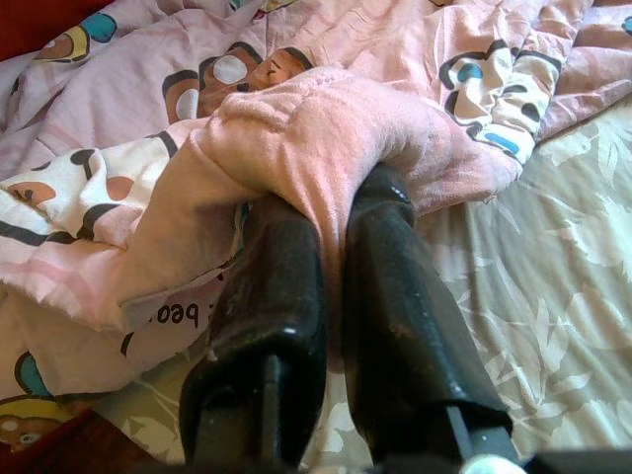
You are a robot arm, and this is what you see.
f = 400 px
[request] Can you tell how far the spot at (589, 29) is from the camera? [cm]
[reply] ~41.8 cm
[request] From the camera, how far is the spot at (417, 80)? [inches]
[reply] ~15.3 in
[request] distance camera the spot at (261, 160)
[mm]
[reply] ~77 mm
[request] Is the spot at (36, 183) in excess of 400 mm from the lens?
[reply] Nope
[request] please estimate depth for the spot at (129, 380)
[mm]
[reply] ~307 mm
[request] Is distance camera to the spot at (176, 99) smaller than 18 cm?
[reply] Nope
